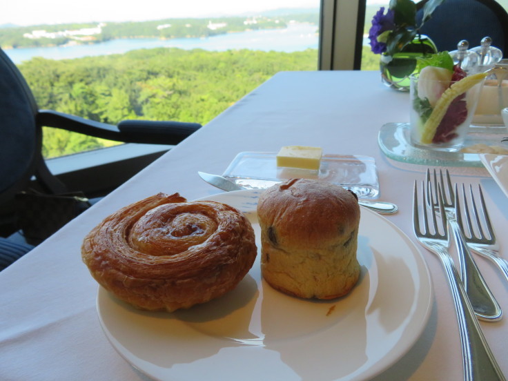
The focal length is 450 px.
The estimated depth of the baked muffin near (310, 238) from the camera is 0.275 metres.
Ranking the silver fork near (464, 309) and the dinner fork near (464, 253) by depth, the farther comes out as the dinner fork.
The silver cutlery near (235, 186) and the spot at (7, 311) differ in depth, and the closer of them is the spot at (7, 311).
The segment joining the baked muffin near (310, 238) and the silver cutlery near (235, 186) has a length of 0.153 metres.
